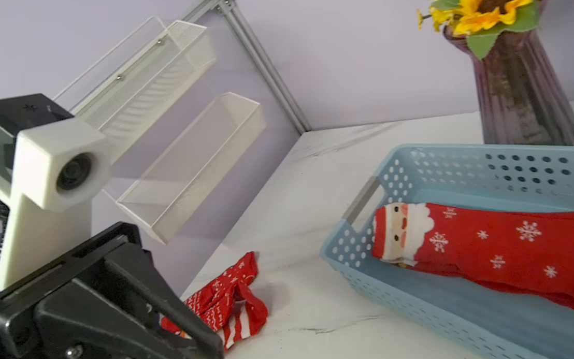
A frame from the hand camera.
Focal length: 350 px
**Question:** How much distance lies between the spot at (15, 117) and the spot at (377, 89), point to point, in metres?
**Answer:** ~0.703 metres

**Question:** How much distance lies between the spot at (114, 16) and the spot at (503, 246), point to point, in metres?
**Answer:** ~0.754 metres

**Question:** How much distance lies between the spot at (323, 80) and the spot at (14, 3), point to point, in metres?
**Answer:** ~0.618 metres

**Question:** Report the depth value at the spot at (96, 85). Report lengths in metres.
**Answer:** ~0.669 metres

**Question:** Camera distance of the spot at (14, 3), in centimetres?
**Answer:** ~59.1 centimetres

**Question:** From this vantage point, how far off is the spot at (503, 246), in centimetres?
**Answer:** ~39.3 centimetres

